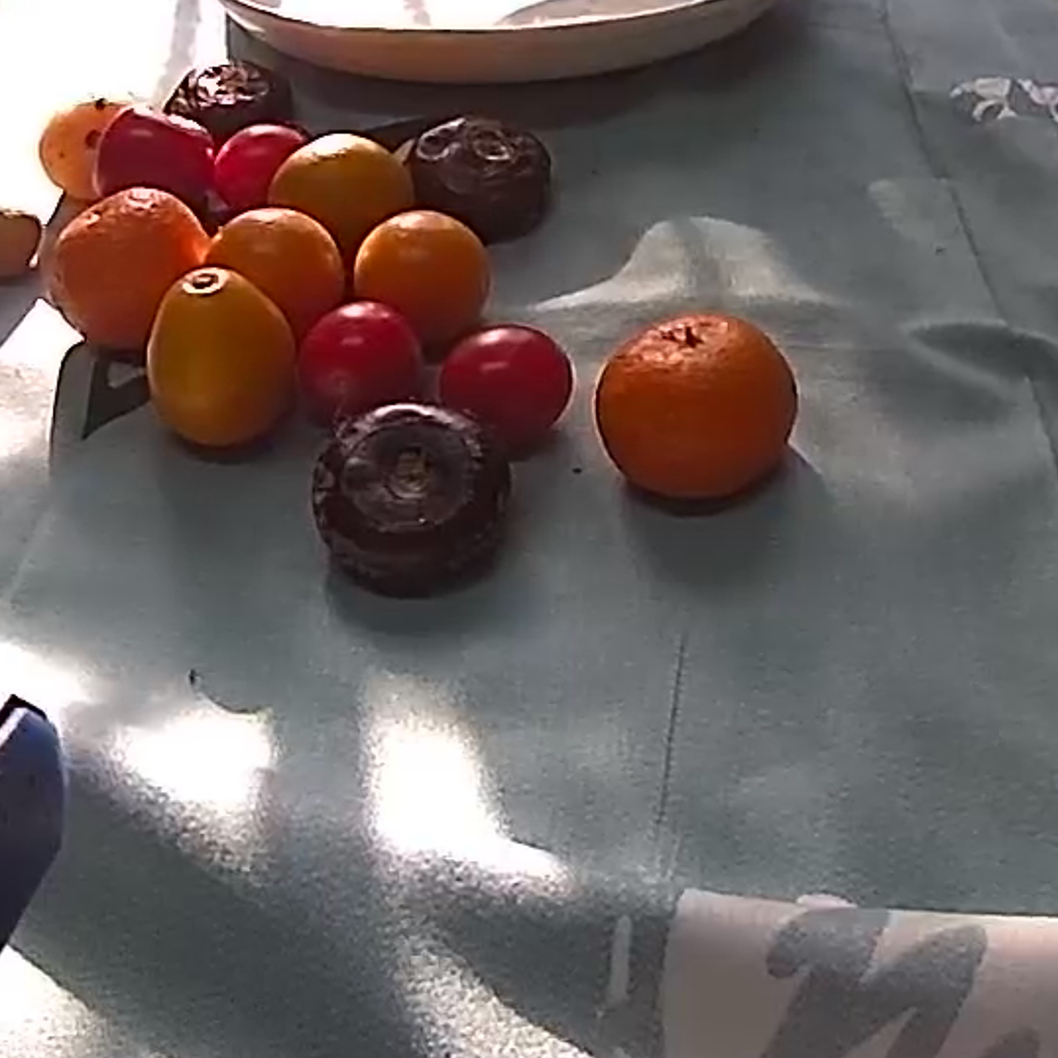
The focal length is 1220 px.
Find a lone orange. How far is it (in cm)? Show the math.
Pixel: (693, 406)
Edges: (602, 447), (795, 374)
Apparent size = √((795 - 602)² + (447 - 374)²) = 206 px
True size ≈ 4.6 cm
Distance from the camera = focal length · true size / apparent size = 1220 · 4.6 / 206 = 27.2 cm
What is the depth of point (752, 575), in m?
0.251
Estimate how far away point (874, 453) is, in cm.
27.8
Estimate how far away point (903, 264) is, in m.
0.342
